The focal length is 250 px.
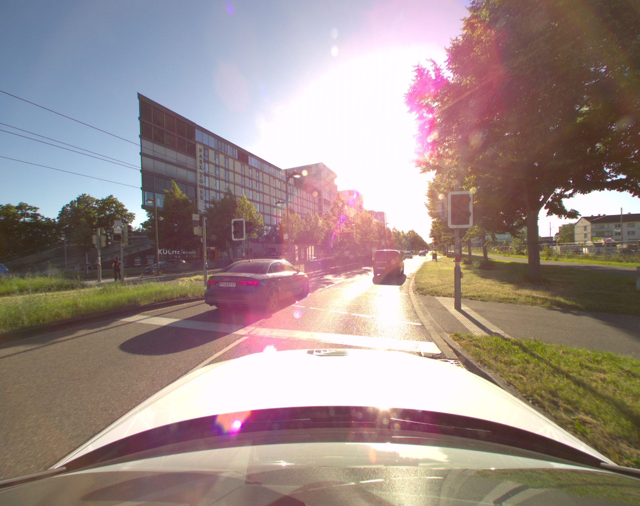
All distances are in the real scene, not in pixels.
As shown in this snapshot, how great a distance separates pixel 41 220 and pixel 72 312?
7315cm

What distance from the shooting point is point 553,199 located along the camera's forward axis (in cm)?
1111

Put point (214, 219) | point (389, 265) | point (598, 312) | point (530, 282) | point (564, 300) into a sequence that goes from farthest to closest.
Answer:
1. point (214, 219)
2. point (389, 265)
3. point (530, 282)
4. point (564, 300)
5. point (598, 312)

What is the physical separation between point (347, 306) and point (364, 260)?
79.2 feet

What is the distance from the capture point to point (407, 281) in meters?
13.8

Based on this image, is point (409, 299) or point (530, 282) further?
point (530, 282)

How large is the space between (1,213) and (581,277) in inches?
3100

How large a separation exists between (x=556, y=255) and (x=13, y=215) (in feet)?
290

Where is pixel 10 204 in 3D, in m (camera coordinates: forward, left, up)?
(50.83, 61.24, 9.49)

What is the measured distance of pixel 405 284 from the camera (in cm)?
1232

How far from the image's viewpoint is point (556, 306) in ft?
22.2

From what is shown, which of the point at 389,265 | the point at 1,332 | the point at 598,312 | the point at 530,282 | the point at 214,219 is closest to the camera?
the point at 1,332

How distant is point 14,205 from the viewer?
48201 millimetres

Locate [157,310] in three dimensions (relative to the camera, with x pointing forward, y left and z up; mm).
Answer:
(6838, 4363, -1529)

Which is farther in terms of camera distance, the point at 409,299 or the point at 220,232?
the point at 220,232

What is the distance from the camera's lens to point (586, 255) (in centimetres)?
2539

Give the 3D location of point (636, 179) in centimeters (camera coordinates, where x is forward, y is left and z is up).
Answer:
(704, -903, 206)

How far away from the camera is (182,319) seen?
5.91 m

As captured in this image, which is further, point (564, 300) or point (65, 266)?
point (65, 266)

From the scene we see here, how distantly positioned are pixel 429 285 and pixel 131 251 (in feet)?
155

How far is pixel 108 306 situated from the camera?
6.37 metres

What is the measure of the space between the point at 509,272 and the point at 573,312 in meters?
12.4

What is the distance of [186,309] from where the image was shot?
22.9 feet
